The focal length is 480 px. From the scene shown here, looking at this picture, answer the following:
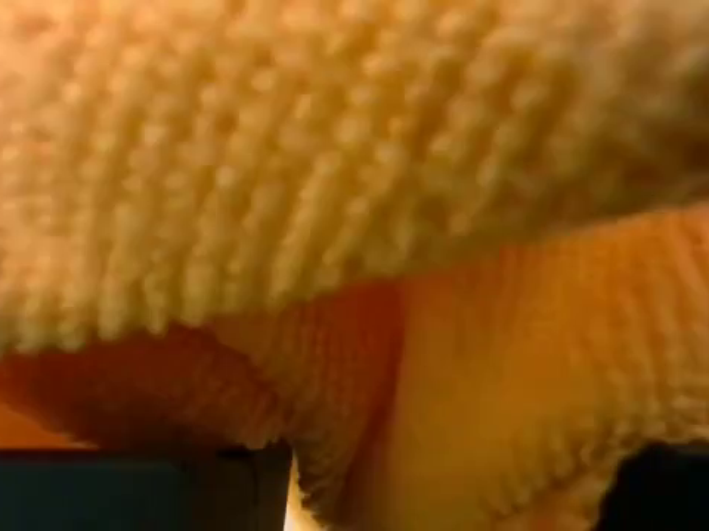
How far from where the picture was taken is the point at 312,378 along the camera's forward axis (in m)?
0.068

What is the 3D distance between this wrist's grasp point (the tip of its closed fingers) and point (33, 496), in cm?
8.0

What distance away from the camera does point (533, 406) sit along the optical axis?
57 mm

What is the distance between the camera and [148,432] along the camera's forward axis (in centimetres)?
6.0

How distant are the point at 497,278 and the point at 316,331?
2.5 centimetres

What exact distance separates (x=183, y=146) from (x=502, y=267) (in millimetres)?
40

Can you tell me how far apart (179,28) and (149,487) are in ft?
0.138

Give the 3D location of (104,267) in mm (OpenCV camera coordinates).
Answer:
(-28, 0, 51)

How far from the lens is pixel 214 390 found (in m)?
0.063

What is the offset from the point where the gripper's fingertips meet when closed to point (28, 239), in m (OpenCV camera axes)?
(-0.037, -0.023, -0.059)

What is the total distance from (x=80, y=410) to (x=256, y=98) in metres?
0.044

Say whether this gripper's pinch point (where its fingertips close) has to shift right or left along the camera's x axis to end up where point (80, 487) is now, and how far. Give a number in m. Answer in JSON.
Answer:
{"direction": "left", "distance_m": 0.021}

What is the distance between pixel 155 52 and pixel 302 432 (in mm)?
54

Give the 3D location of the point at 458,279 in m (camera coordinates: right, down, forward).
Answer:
(0.013, 0.002, 0.062)

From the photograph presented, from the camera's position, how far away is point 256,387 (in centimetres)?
6.7

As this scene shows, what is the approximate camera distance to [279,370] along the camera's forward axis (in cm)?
6.7

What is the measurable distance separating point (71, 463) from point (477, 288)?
0.156 feet

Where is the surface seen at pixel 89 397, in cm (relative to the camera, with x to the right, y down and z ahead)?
(-3.3, 1.7, 5.7)

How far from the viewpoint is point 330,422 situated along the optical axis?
0.070 metres

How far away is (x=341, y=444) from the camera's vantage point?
0.072 metres

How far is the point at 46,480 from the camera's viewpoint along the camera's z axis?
0.033 metres
